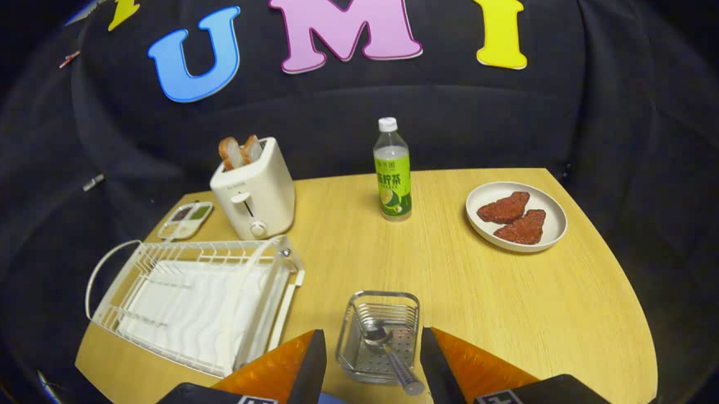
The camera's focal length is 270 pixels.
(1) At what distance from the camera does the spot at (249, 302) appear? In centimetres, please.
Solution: 36.1 centimetres
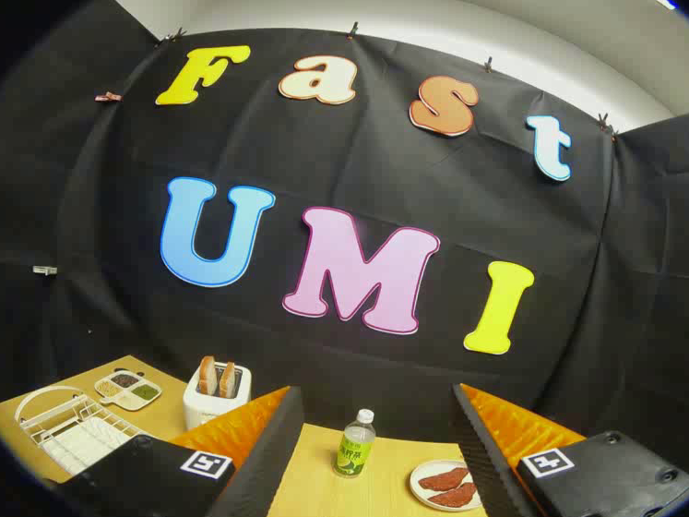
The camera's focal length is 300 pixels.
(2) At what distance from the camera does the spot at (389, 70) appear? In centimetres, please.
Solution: 74.7 centimetres
